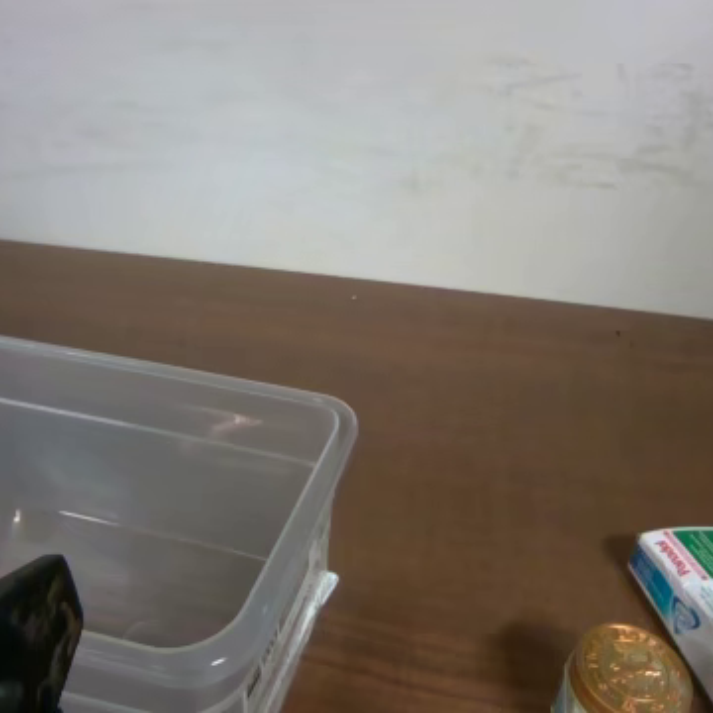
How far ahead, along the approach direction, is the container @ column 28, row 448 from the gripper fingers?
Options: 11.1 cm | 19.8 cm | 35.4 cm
19.8 cm
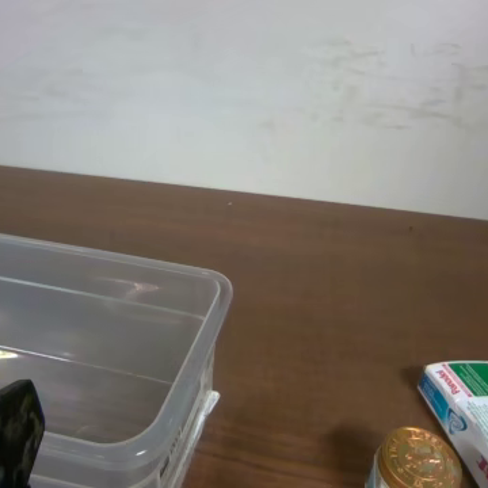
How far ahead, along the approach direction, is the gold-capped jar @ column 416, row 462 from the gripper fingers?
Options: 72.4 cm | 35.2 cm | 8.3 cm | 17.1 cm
8.3 cm
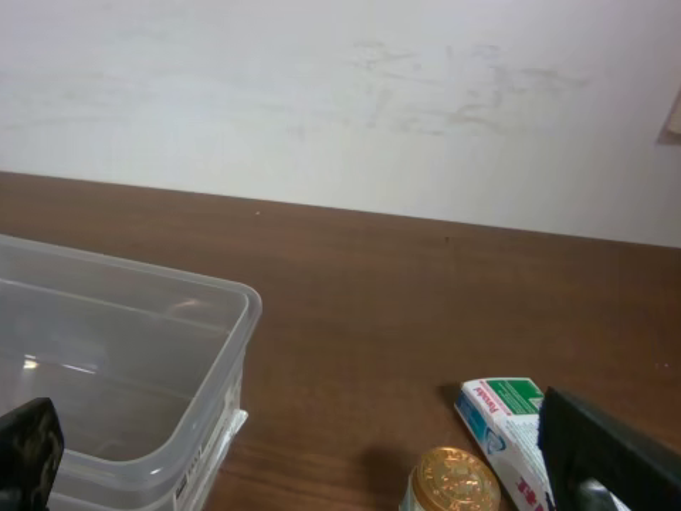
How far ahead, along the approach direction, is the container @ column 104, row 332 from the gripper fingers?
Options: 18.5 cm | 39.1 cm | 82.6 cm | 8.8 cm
18.5 cm
